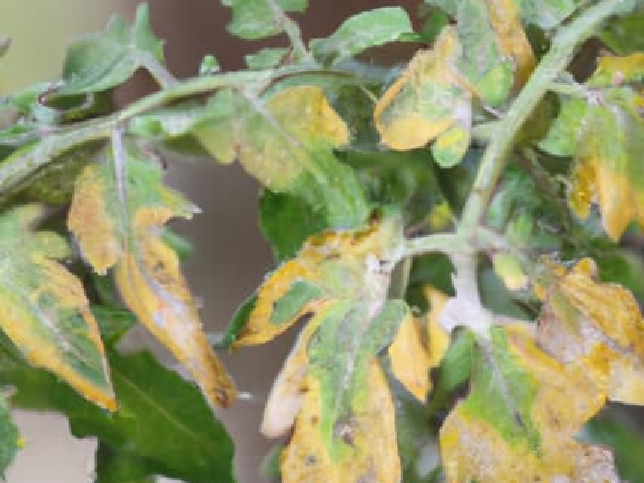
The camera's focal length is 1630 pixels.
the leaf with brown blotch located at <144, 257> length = 51 mm.
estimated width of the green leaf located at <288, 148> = 21 mm.
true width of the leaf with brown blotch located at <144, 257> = 21 mm.
